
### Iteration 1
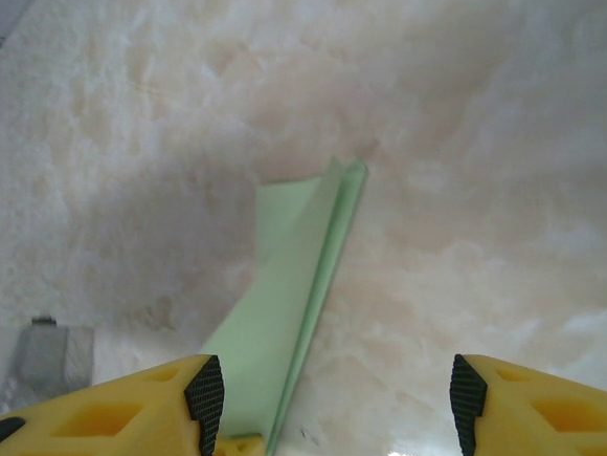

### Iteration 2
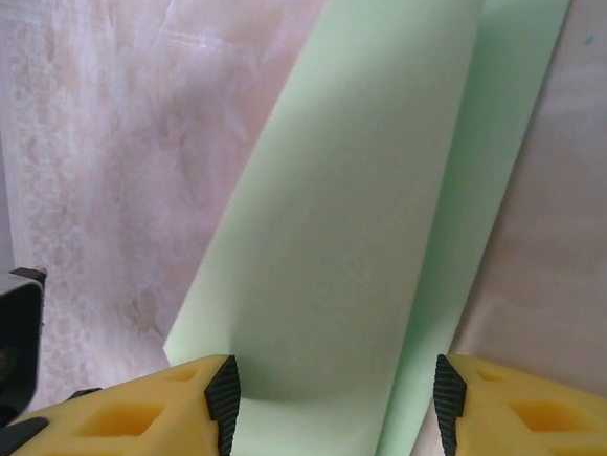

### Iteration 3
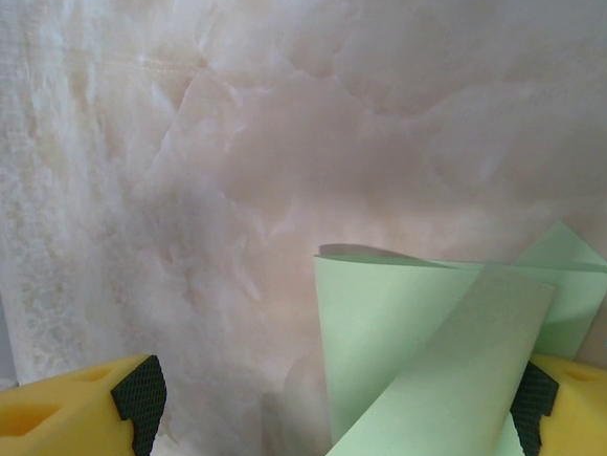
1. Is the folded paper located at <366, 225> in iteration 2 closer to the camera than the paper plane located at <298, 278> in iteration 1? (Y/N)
Y.
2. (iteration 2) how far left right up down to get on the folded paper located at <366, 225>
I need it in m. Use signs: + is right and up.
0.007, 0.031
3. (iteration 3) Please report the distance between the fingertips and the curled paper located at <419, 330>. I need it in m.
0.029
